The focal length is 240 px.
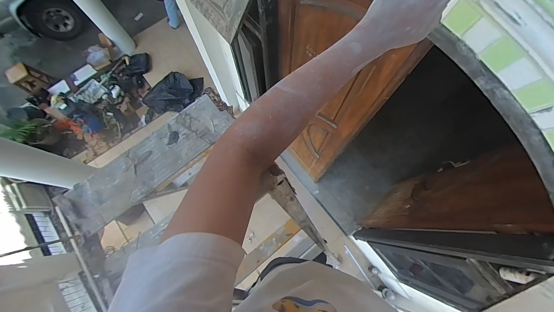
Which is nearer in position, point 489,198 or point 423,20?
point 423,20

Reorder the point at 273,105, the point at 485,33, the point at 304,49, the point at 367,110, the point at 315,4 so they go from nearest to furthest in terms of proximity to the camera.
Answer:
the point at 273,105 < the point at 485,33 < the point at 315,4 < the point at 367,110 < the point at 304,49

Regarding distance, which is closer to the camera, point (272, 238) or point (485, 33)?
point (485, 33)

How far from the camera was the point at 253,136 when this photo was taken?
0.296 meters

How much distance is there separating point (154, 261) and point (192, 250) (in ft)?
0.113

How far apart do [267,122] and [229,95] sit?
2492 mm

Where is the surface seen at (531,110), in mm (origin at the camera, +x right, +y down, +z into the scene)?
(501, -89, 464)

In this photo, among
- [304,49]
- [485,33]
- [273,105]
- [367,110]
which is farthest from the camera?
[304,49]

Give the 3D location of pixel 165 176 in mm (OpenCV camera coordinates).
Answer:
(-171, 32, 362)

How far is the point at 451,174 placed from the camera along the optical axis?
1.686 meters

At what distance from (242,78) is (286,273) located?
200.3 centimetres

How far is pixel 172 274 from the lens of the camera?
0.606ft

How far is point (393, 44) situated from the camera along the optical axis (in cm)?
34.7

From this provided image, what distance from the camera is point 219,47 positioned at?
207.3 cm

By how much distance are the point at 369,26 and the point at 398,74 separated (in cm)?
54.5

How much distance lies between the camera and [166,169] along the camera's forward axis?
0.364 metres

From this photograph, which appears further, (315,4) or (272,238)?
(315,4)

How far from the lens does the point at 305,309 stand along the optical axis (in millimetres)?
273

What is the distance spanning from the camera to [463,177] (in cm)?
150.5

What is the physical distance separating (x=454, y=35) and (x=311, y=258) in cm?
100.6

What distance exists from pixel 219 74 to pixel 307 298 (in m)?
2.331

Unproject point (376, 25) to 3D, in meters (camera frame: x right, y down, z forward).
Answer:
(0.138, -0.181, 0.326)

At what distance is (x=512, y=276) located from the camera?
2.970 feet
